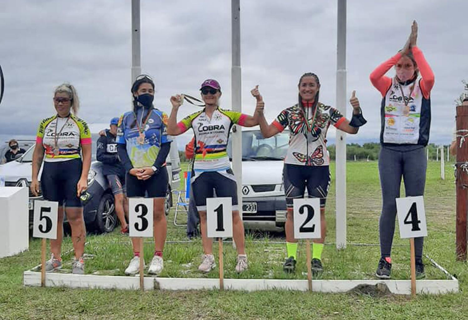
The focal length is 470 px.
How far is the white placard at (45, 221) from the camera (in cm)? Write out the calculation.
Endpoints: (45, 200), (44, 238)
Physical size ≈ 38.0 cm
Apparent size = sqrt((45 - 44)^2 + (238 - 200)^2) = 38 px
Depth = focal length * physical size / apparent size = 470 * 38.0 / 38 = 470.0 cm
